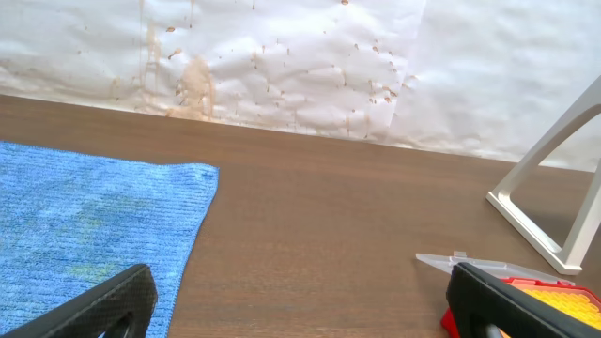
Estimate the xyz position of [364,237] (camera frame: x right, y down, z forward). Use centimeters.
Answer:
(8.9, 8.4, 38.4)

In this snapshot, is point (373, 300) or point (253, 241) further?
point (253, 241)

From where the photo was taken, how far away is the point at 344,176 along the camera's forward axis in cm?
50.4

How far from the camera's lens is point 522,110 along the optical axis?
0.641 m

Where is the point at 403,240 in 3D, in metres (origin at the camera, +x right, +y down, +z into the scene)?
(0.140, 0.090, 0.389)

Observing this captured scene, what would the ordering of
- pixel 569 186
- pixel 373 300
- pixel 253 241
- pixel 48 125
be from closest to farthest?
pixel 373 300 < pixel 253 241 < pixel 48 125 < pixel 569 186

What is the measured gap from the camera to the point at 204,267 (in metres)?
0.303

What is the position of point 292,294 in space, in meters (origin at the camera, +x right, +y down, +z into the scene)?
(-0.001, 0.120, 0.293)

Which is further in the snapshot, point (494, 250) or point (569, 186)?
point (569, 186)

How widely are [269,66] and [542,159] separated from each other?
46.2 cm

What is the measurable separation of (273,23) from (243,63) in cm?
8.9

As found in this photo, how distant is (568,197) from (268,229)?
593 mm

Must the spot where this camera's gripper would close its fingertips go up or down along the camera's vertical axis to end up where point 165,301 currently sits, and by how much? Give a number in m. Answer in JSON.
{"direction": "down", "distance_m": 0.079}

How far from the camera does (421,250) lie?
1.246 feet

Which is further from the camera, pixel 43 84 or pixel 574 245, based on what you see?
pixel 43 84

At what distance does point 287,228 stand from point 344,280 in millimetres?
92

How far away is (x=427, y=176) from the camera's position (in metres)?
0.554

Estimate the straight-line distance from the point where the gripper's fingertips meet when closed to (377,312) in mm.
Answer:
234

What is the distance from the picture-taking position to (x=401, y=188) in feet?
1.652

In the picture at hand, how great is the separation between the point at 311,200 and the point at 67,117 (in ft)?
1.456

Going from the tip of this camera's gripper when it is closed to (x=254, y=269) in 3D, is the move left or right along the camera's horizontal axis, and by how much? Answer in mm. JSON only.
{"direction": "left", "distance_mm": 40}

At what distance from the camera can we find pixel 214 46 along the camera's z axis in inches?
21.45

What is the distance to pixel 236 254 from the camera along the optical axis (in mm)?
324

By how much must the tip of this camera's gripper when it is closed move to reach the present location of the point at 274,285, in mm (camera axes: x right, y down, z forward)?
(-19, 78, 201)

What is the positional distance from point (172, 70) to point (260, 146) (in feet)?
0.713

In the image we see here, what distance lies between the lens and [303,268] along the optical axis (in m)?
0.323

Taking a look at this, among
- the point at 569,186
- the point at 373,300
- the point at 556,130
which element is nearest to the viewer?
the point at 373,300
